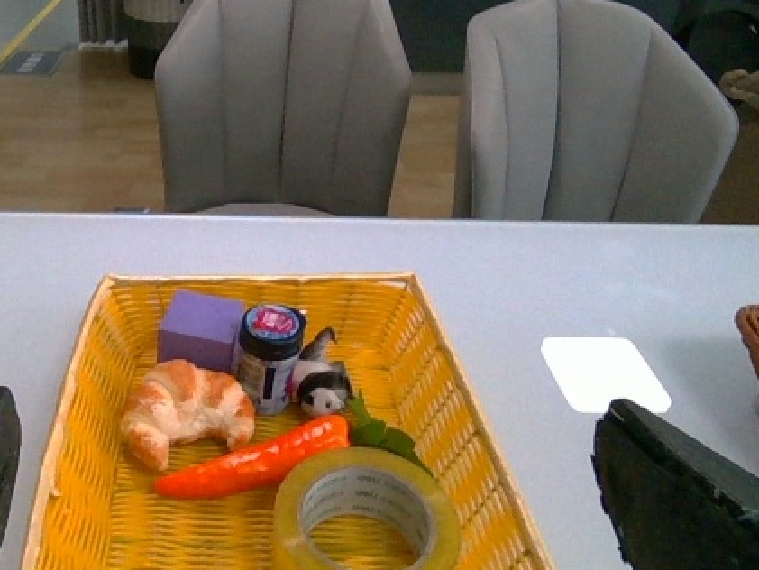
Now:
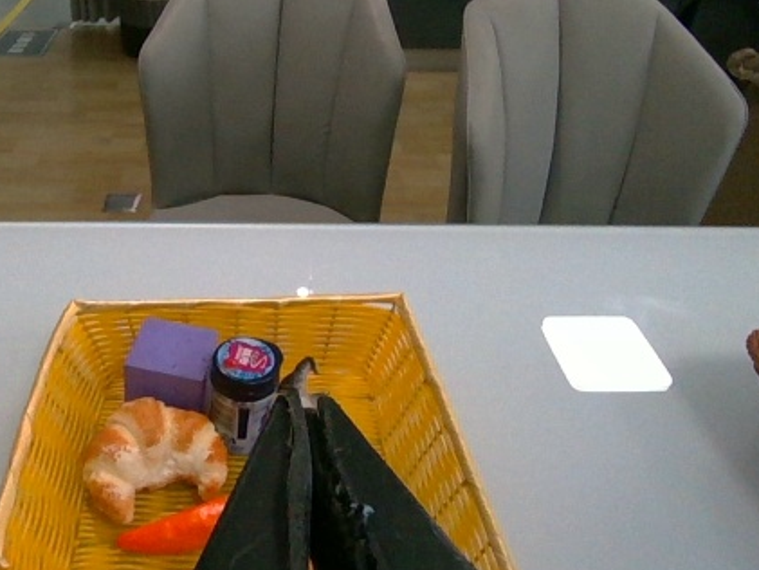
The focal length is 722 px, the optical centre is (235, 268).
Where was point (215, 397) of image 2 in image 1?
[243, 358]
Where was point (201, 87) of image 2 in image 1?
[216, 95]
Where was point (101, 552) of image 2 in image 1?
[138, 497]
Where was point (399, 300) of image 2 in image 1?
[412, 279]
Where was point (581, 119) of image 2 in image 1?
[579, 128]
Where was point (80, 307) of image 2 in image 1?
[113, 281]
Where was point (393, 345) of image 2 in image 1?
[407, 319]
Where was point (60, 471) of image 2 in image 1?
[99, 424]
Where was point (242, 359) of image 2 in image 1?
[269, 322]
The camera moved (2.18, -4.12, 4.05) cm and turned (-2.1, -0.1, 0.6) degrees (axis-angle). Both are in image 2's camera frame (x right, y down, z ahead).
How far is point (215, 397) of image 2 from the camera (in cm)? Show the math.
Same point in image 1: (243, 358)
Lens distortion: small
Without the rotation = (243, 358) rotated by (2.1, 0.1, -0.6) degrees = (245, 331)
Shift in y = 331 - 397 = -66 px
Pixels from centre = 331 - 268 = 63 px
Depth = (focal length * move down - pixels from centre * move ahead) / shift = (722 * (-4.12) - 63 * 4.05) / (-66) = (-2974.64 - 255.15) / (-66) = -3229.79 / (-66) = 48.9 cm
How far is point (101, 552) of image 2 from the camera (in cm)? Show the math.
Same point in image 1: (138, 497)
Lens distortion: small
Without the rotation = (138, 497) rotated by (2.1, 0.1, -0.6) degrees = (143, 469)
Shift in y = 469 - 552 = -83 px
Pixels from centre = 469 - 268 = 201 px
Depth = (focal length * move down - pixels from centre * move ahead) / shift = (722 * (-4.12) - 201 * 4.05) / (-83) = (-2974.64 - 814.05) / (-83) = -3788.69 / (-83) = 45.6 cm
